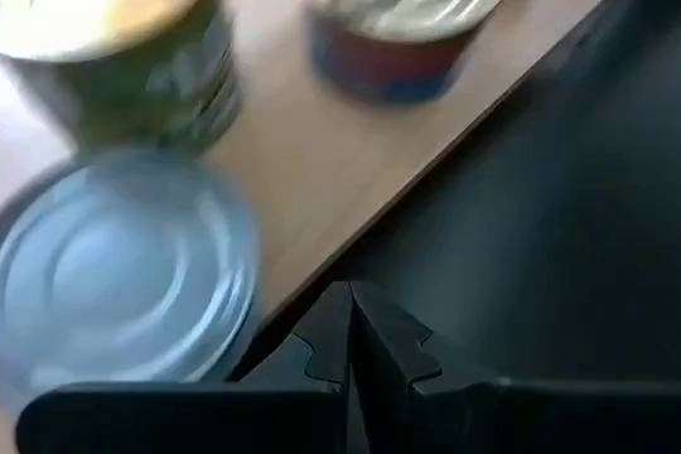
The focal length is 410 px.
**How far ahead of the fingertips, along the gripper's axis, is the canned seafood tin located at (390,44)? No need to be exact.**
3 inches from the fingertips.

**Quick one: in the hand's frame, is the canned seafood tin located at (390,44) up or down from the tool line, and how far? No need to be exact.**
Go 3 inches up.

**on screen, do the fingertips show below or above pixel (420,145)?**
The fingertips appear below pixel (420,145) in the photo.

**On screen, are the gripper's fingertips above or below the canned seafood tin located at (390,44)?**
The gripper's fingertips appear below the canned seafood tin located at (390,44) in the 2D image.

